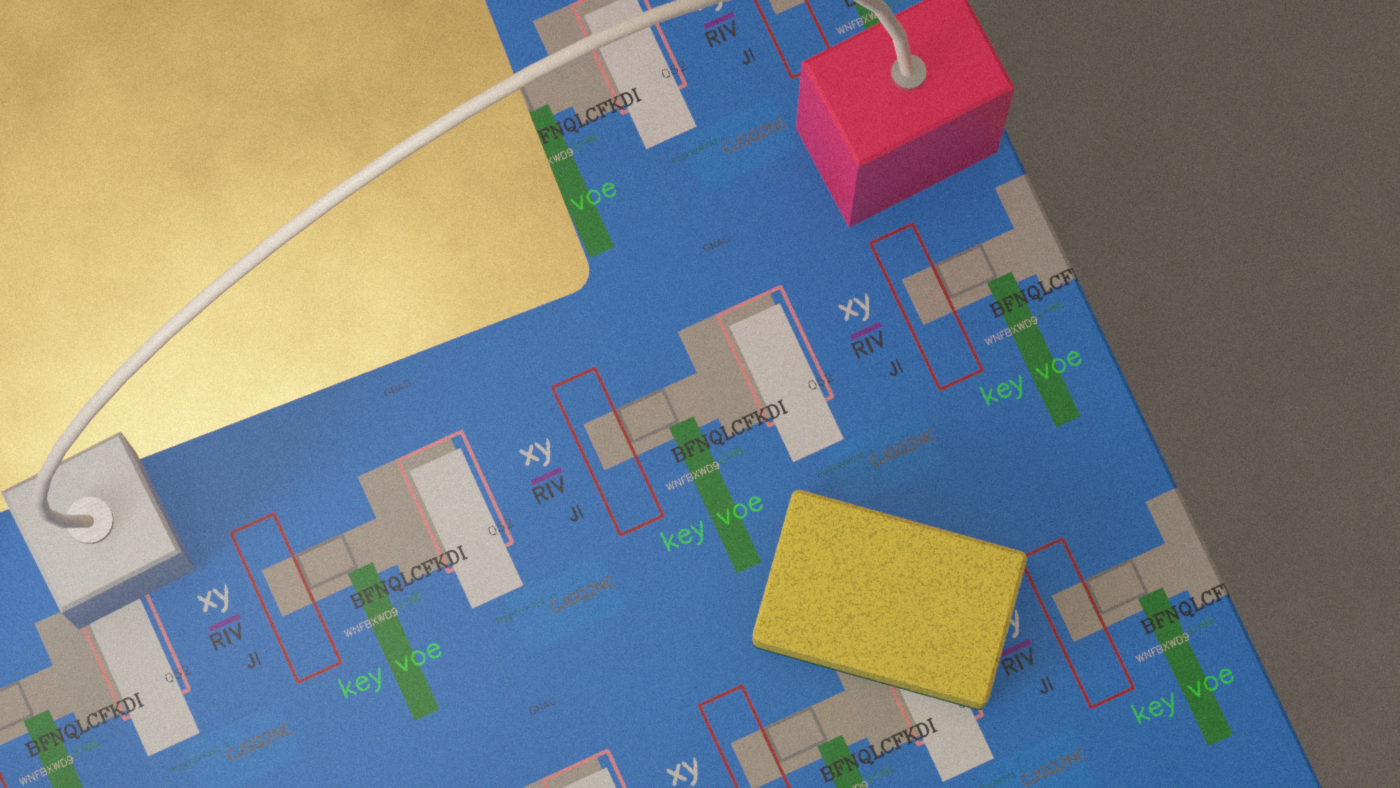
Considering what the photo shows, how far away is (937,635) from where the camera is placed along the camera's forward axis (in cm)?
228.7

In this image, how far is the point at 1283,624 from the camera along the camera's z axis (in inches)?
126.96

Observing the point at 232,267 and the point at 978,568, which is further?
the point at 978,568

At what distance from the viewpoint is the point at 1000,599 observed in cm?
229.0

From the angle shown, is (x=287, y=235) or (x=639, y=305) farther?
(x=639, y=305)

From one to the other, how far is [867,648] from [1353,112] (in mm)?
1095

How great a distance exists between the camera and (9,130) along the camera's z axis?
2359mm

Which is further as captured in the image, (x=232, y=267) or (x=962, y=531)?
(x=962, y=531)

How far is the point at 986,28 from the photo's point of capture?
3288mm

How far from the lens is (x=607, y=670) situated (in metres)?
2.318

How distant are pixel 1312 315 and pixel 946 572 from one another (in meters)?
1.015

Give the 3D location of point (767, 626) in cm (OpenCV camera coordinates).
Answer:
(3.1, 10.6, 228.8)

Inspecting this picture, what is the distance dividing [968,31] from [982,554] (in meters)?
0.244

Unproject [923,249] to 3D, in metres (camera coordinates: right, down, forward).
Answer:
(0.105, -0.068, 2.349)

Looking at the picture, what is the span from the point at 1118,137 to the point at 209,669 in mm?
1120

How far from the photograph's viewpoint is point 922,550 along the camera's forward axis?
2.293 metres

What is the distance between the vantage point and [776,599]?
2290mm

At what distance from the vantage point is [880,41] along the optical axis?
7.287ft

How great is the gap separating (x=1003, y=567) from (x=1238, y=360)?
0.988m

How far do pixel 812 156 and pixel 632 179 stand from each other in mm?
85

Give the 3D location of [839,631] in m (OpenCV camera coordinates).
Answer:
(0.064, 0.108, 2.287)
